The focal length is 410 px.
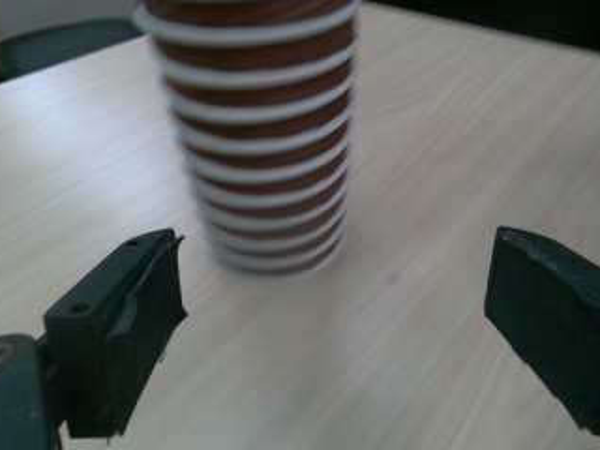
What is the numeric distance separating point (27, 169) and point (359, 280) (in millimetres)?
267

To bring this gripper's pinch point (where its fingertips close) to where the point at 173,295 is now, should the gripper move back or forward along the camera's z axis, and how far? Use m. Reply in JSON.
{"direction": "back", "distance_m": 0.020}

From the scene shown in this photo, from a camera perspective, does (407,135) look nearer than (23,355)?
No

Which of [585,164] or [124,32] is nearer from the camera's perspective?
[585,164]

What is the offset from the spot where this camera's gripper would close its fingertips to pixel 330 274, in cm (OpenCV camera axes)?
(0.9, 2.0, 11.5)

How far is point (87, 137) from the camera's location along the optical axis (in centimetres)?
33.9

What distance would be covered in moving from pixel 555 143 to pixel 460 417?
0.237 meters

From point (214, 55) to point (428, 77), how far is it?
308 millimetres

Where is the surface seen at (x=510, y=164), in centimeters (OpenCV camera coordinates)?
(15.3, -4.4, 29.6)

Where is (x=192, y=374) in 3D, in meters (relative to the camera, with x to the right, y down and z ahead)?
(-0.051, 0.070, 0.190)

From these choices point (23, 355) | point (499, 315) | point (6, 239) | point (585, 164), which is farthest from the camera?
point (585, 164)

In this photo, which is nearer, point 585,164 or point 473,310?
point 473,310

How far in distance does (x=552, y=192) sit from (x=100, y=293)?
289mm

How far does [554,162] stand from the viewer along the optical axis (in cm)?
29.5

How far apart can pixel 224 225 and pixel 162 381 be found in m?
0.079

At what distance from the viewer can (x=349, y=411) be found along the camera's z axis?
0.578ft

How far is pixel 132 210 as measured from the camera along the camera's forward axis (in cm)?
27.2

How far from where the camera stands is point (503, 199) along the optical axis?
0.269m

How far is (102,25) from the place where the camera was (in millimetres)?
1287

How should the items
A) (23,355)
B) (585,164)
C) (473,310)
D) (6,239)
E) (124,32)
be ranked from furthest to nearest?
(124,32)
(585,164)
(6,239)
(473,310)
(23,355)

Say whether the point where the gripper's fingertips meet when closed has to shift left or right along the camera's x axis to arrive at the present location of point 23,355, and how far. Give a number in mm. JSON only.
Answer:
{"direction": "left", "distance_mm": 50}

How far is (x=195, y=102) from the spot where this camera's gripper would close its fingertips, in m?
0.086

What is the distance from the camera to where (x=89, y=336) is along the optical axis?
0.063m

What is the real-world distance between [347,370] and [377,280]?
0.056 metres

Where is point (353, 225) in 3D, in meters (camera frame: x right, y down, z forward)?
(0.033, 0.001, 0.255)

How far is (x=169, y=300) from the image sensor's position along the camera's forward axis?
91mm

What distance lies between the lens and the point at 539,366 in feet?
0.266
